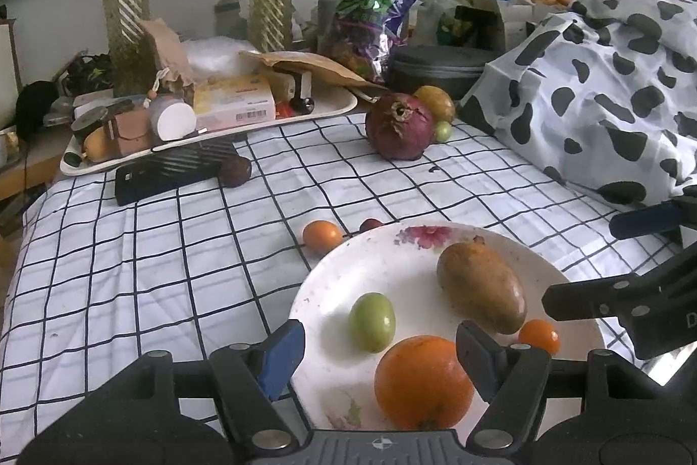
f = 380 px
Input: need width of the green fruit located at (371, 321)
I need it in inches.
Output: Roughly 1 in.
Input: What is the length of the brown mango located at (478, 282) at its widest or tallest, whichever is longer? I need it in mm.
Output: Roughly 74 mm.
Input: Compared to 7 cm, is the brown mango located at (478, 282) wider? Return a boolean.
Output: False
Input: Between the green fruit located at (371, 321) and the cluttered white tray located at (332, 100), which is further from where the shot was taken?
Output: The cluttered white tray.
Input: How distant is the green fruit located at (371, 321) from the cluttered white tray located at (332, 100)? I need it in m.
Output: Roughly 0.41 m.
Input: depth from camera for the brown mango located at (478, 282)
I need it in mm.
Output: Roughly 237 mm.
